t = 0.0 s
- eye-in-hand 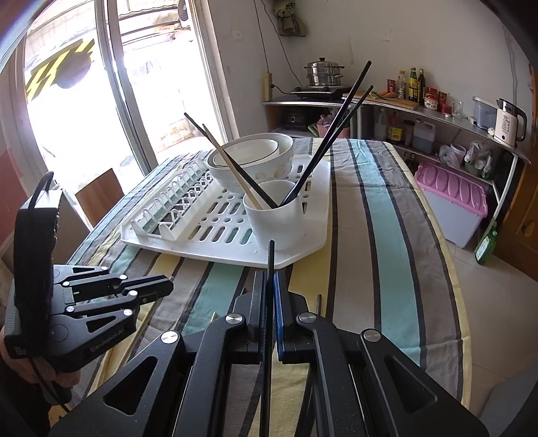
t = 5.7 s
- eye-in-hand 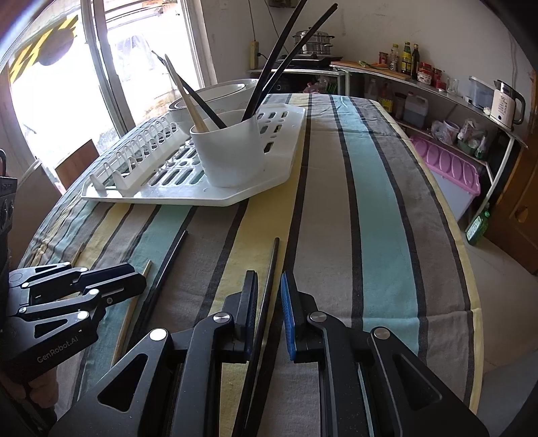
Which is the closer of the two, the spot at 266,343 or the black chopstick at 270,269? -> the spot at 266,343
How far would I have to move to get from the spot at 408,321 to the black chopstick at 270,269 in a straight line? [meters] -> 0.109 meters
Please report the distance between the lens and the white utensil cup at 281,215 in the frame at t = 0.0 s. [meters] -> 0.219 meters
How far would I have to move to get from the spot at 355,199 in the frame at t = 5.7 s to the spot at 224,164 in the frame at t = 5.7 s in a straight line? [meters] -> 0.128 meters
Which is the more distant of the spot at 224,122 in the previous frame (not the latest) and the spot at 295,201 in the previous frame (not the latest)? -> the spot at 224,122 in the previous frame (not the latest)
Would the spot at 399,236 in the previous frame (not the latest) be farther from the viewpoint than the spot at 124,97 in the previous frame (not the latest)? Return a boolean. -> false
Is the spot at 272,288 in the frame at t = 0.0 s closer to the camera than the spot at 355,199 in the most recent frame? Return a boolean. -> true
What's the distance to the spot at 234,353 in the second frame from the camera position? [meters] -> 0.064 meters
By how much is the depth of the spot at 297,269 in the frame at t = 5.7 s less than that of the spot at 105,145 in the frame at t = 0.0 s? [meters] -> 0.754 meters
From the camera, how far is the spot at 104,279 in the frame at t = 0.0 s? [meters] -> 0.145 meters
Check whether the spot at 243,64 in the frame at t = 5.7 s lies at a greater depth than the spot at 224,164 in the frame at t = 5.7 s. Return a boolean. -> true
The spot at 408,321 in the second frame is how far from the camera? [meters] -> 0.106 meters
